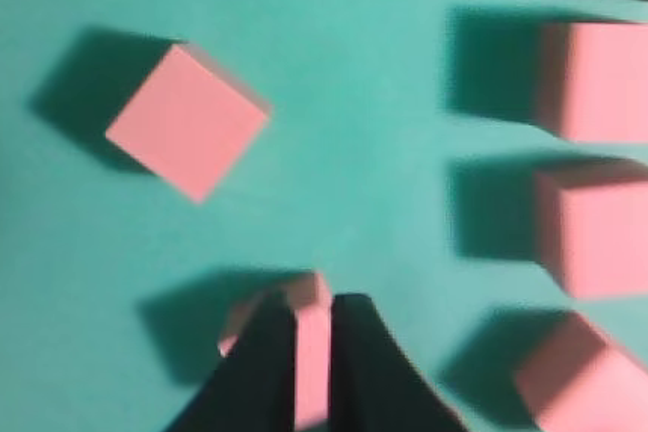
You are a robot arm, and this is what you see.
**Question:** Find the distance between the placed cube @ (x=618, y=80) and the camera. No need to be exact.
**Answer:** approximately 19 centimeters

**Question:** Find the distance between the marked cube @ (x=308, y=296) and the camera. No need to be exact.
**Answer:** approximately 21 centimeters

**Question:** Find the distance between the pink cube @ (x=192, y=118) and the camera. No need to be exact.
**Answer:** approximately 20 centimeters

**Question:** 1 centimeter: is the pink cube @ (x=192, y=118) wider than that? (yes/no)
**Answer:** yes

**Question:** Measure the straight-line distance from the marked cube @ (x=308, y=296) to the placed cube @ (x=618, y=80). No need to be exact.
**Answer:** approximately 10 centimeters

